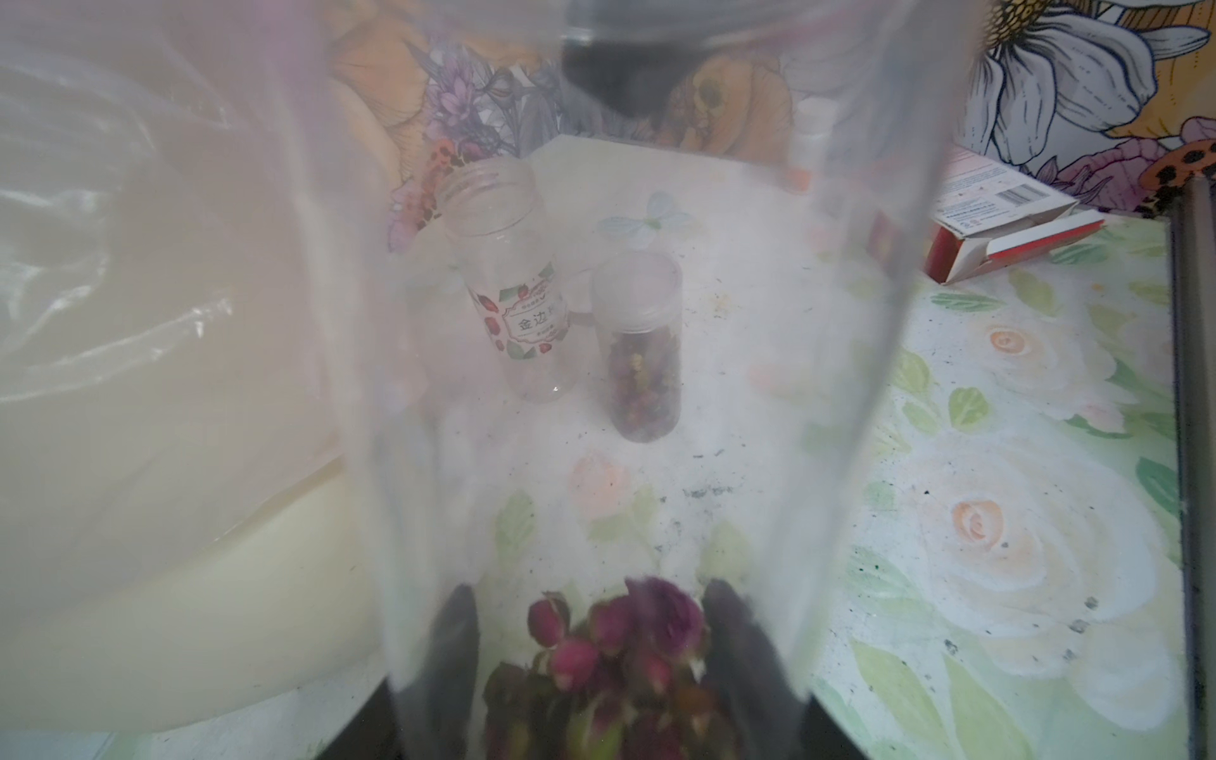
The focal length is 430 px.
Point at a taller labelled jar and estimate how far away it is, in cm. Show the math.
Position in the image: (513, 302)
Opposite edges: (470, 295), (554, 268)
Apparent span = sqrt((554 - 470)**2 + (295 - 268)**2) = 88 px
Real span ~ 6.8 cm
Depth = focal length * real span / apparent span = 430 * 6.8 / 88 = 33.2 cm
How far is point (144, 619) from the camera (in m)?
0.14
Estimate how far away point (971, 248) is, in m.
0.35
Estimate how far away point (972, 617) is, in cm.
22.0
